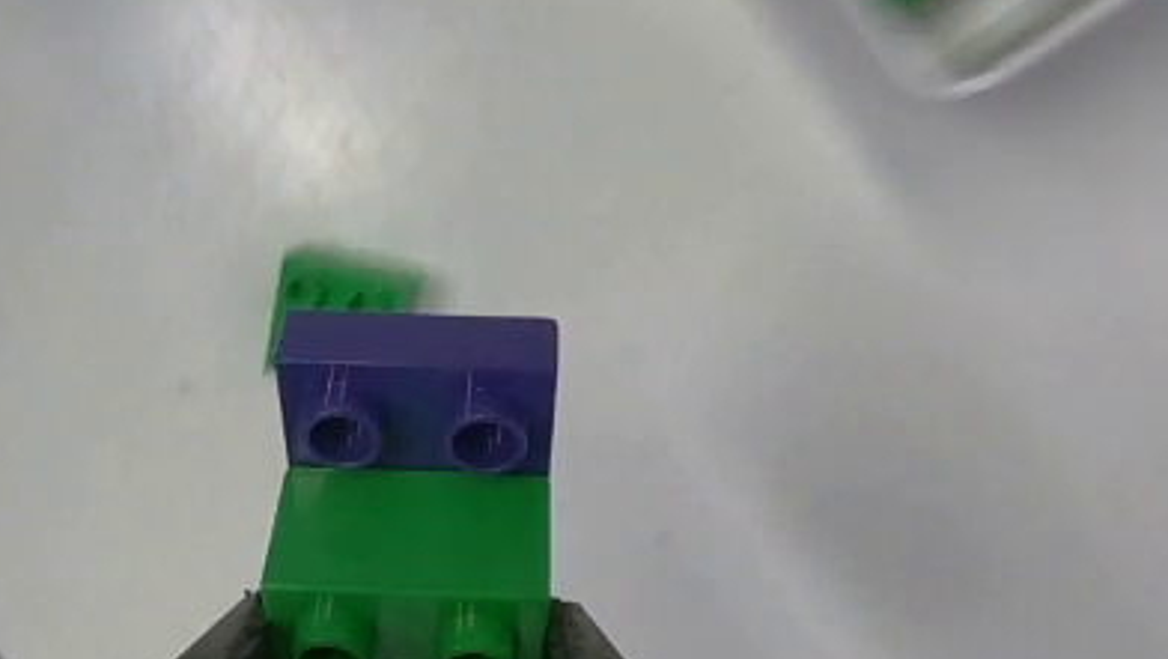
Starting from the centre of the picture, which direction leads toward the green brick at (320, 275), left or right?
left
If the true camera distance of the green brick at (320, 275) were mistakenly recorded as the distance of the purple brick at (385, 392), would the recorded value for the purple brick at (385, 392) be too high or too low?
too high
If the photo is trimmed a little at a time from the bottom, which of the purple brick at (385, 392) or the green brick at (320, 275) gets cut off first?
the purple brick
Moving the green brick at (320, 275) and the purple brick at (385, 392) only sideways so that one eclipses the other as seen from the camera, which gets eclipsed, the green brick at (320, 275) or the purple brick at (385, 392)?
the green brick
